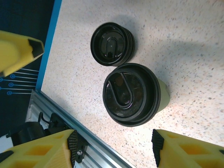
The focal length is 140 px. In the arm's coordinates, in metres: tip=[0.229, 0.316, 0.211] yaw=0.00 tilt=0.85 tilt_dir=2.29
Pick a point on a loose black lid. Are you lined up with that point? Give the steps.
Loose black lid: at (112, 44)
Where the gripper would land, going straight down: (179, 115)
Offset right in the picture ≈ -0.115 m
Offset up in the picture ≈ 0.155 m
Picture right, in the arm's axes = (cos(yaw), sin(yaw)) = (cos(0.00), sin(0.00)) = (1.000, 0.000)
Picture up, in the arm's axes = (-sin(yaw), cos(yaw)) = (0.000, 1.000)
Move = offset right · picture right + offset up · picture up = -0.115 · (1.000, 0.000) + 0.155 · (0.000, 1.000) = (-0.115, 0.155) m
Goal = tip + move = (0.229, 0.316) + (-0.115, 0.155) = (0.114, 0.471) m
Length of the move = √((-0.115)² + 0.155²) = 0.193 m
Lined up (within 0.02 m)? 0.193 ≥ 0.02, so no
